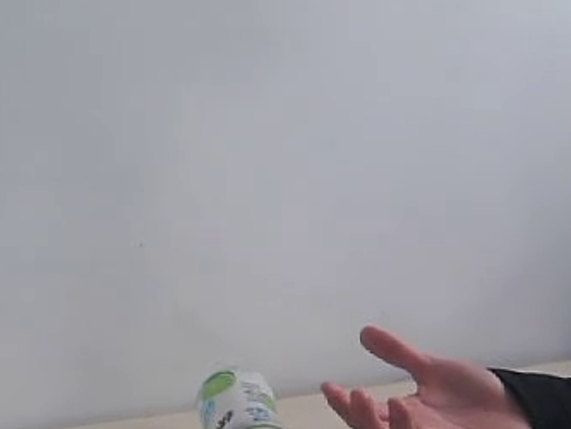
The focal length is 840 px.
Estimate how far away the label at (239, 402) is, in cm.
71.8
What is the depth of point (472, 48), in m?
0.806
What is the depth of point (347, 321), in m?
0.870
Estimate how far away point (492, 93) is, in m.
0.837
